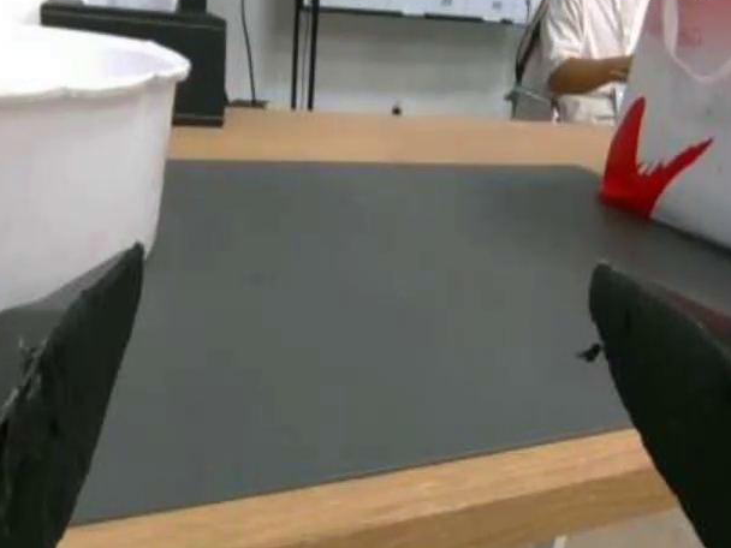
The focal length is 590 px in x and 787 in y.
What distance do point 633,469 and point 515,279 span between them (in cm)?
16.3

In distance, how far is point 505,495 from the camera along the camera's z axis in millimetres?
245

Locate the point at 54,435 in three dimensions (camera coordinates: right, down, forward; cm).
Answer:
(-5.0, 2.0, 8.9)

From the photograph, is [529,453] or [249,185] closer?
[529,453]

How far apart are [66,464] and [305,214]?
1.279 ft

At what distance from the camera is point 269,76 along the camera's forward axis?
296.1 centimetres

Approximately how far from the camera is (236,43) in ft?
9.32

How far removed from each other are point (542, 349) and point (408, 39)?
3.03m

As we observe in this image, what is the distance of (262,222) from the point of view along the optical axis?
17.73 inches

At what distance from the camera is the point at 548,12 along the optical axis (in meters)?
2.16

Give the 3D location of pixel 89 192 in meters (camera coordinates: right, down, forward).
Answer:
(-0.146, -0.032, 0.296)

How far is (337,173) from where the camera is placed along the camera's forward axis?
0.58m

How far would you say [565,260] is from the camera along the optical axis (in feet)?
1.53

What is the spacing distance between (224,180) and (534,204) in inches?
11.72

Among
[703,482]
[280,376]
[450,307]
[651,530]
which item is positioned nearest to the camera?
[703,482]

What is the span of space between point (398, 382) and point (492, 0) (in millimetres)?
3146

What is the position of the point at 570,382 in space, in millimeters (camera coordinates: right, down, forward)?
(108, 44, 319)

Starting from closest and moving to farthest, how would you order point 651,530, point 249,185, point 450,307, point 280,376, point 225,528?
point 225,528 < point 280,376 < point 450,307 < point 249,185 < point 651,530

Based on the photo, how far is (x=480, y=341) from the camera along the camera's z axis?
0.34 metres

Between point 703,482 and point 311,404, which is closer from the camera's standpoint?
point 703,482

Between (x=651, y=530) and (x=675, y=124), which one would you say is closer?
(x=675, y=124)

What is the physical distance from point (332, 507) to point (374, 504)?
1.7 cm

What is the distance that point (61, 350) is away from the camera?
9.1 cm
